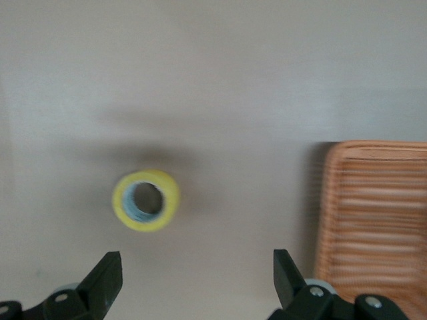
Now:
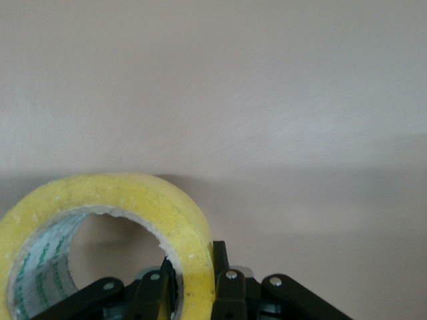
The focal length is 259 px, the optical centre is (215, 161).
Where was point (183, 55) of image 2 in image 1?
[183, 101]
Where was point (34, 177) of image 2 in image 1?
[125, 148]
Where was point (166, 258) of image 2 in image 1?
on the gripper
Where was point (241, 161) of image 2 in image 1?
[205, 146]
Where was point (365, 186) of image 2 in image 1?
[261, 160]
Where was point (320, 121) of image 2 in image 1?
[241, 130]
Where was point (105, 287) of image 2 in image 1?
on the gripper
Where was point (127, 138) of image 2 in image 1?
[160, 134]
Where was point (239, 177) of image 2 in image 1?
[203, 152]
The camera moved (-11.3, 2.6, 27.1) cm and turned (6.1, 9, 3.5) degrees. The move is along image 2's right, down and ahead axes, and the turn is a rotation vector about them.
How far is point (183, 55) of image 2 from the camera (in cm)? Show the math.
In image 1: (183, 101)
Lens distortion: small
Without the rotation = (183, 101) rotated by (-6.1, -9, -3.5) degrees = (139, 131)
Disparity in y = 131 - 55 = 76 px
Pixels from centre = 131 - 161 = -30 px
Depth = (focal length * move down - pixels from centre * move ahead) / disparity = (259 * 2.6 - (-30) * 27.1) / 76 = (673.4 - (-813)) / 76 = 1486.4 / 76 = 19.6 cm
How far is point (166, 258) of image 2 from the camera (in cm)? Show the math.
In image 1: it moves with the camera, so can't triangulate
Depth ≈ 13.5 cm
